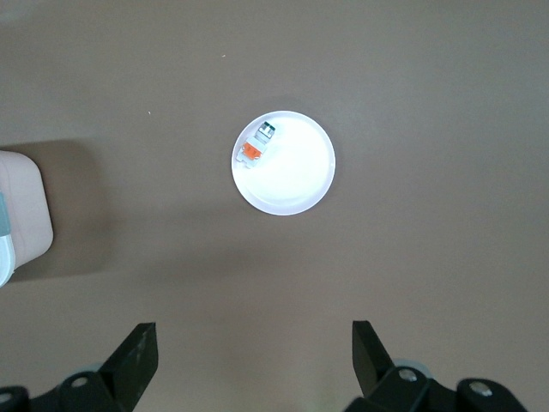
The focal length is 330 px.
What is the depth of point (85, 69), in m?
0.589
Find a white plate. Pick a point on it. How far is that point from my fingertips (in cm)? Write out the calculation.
Where the fingertips would meet: at (254, 328), depth ≈ 16.4 cm
White plate: at (292, 176), depth ≈ 60.5 cm
Forward = object depth - fingertip depth = 60.5 - 16.4 = 44.1 cm
Right of the fingertips ≈ 4.1 cm
Down from the fingertips ≈ -11.6 cm
Total distance = sqrt(forward^2 + right^2 + down^2) = sqrt(44.1^2 + 4.1^2 + (-11.6)^2) = 45.8 cm
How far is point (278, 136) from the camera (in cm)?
59.5
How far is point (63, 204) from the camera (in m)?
0.624
